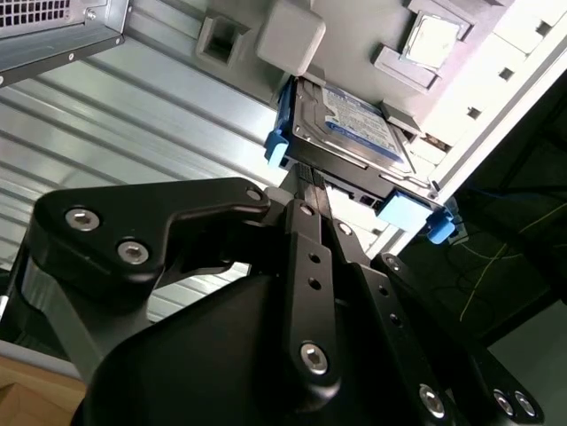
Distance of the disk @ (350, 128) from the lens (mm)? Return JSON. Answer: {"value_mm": 234}
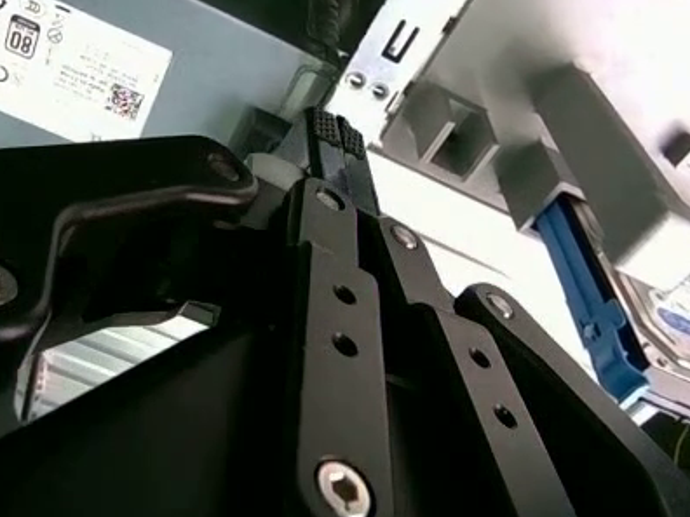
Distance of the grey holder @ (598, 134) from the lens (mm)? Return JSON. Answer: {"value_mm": 317}
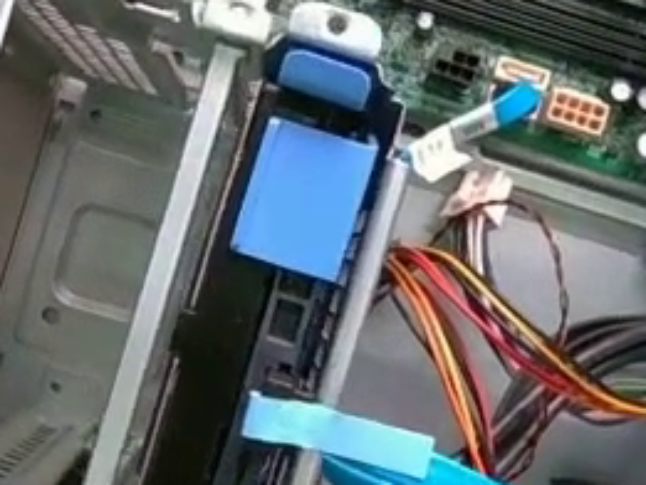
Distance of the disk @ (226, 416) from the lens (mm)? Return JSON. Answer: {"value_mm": 185}
